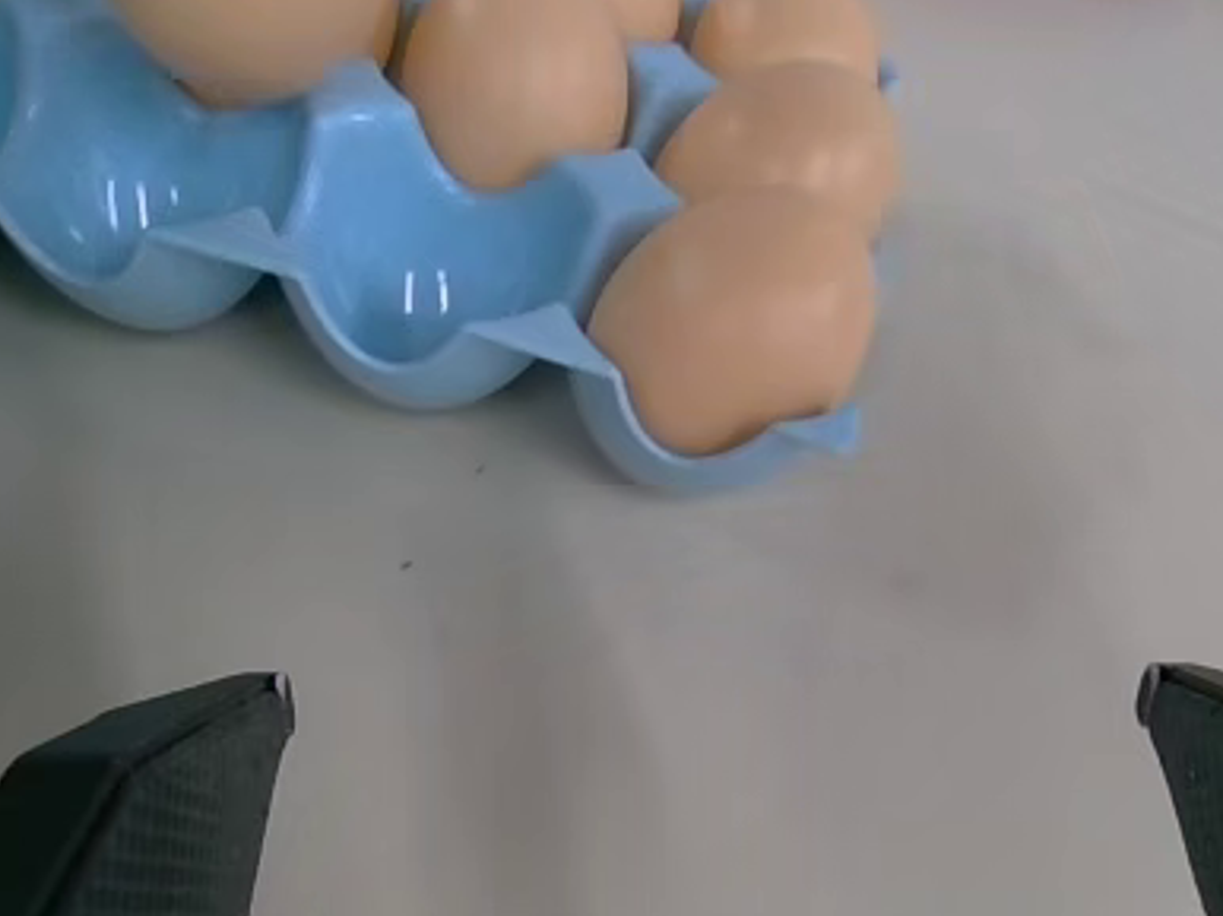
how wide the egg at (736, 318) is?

38 millimetres

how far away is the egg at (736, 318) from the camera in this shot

164 millimetres

